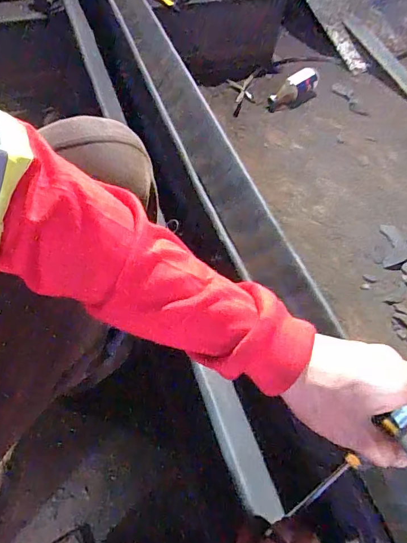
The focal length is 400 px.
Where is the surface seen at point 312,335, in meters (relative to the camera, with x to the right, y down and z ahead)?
(0.076, 0.045, 0.288)

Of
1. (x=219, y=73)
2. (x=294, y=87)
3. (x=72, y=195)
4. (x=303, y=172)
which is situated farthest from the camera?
(x=219, y=73)

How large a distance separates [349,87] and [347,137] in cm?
20.9

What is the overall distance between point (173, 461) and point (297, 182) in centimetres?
68.9

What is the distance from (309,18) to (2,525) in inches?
56.60

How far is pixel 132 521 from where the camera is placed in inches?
23.42

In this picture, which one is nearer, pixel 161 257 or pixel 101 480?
pixel 161 257

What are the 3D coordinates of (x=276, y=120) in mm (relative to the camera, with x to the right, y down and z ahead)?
(204, -424, 1130)

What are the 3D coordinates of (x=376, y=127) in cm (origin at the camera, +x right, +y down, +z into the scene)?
(47.8, -39.8, 113.5)

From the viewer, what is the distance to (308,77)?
114.2 centimetres

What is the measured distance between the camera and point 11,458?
603 millimetres

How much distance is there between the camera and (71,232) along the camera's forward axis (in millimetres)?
237

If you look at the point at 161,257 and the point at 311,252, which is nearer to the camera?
the point at 161,257

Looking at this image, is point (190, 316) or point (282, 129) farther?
point (282, 129)

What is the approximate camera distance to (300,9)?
1196mm

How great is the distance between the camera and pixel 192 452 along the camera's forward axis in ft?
2.047

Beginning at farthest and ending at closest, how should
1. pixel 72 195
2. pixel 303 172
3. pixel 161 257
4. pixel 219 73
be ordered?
1. pixel 219 73
2. pixel 303 172
3. pixel 161 257
4. pixel 72 195

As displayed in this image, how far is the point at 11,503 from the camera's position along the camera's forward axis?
1.912ft

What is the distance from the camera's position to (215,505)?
23.68 inches

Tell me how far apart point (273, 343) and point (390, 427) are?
0.393ft

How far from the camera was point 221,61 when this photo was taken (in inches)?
50.63

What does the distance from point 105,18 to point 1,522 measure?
84.6 cm

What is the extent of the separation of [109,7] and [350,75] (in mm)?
826
